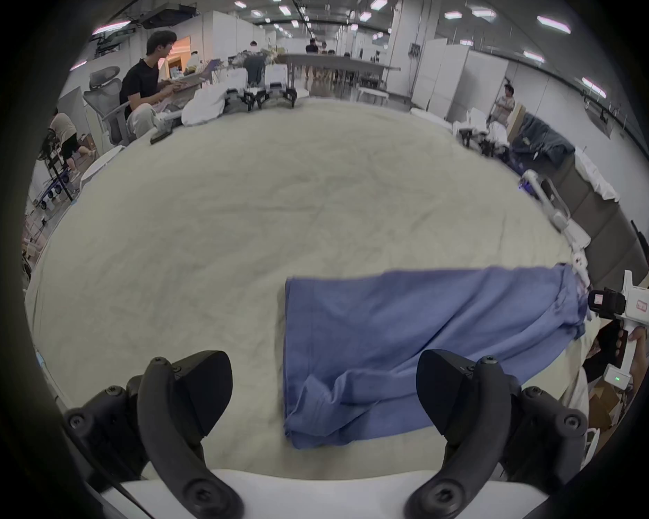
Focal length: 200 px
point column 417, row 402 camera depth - 13 cm
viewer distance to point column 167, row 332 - 14 cm
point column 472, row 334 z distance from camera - 16 cm
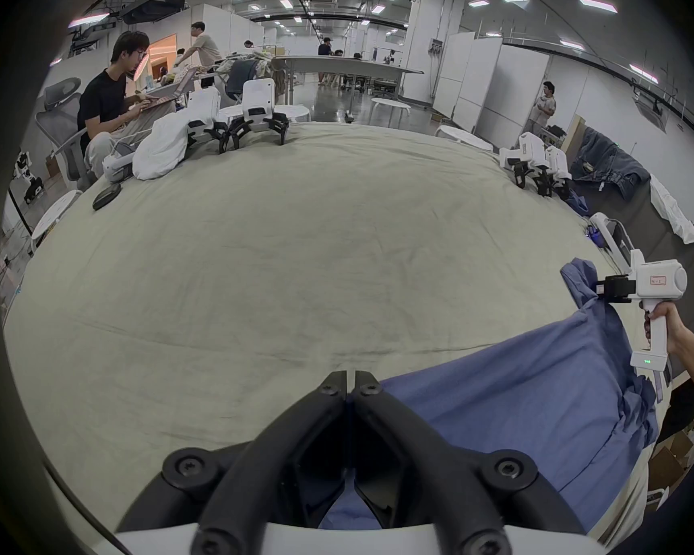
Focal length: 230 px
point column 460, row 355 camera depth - 20 cm
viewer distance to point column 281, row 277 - 24 cm
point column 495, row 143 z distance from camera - 256 cm
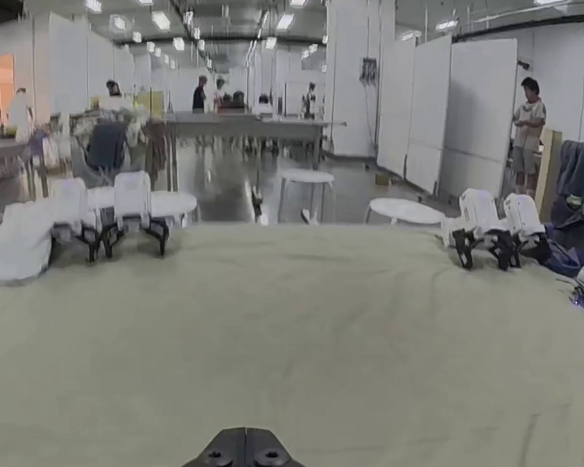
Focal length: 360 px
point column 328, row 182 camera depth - 199 cm
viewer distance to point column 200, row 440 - 32 cm
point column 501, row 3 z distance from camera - 631 cm
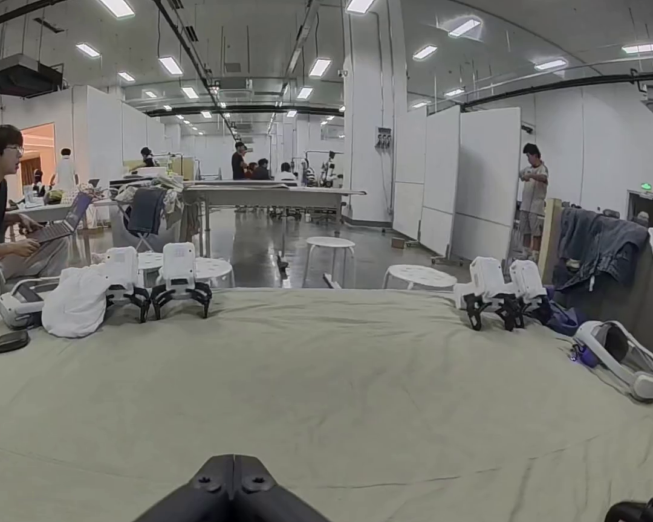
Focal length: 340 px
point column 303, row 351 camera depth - 68 cm
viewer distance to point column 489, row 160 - 351 cm
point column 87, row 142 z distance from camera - 528 cm
